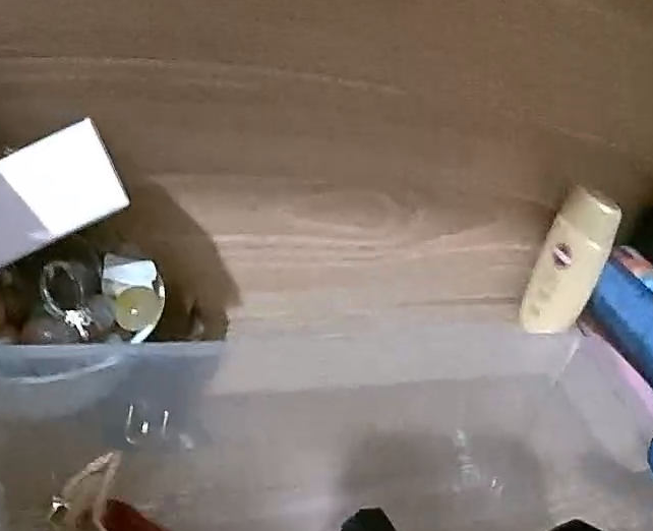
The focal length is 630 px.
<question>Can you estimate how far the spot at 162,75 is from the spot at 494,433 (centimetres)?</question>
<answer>23.3 centimetres</answer>
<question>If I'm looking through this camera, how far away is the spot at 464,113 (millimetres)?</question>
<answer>337 millimetres</answer>
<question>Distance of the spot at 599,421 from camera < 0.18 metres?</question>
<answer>nope</answer>
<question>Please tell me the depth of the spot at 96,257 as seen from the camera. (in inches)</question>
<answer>9.3 inches</answer>
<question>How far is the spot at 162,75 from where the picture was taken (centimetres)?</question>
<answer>26.0 centimetres</answer>
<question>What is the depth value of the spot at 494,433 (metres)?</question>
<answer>0.305 metres</answer>
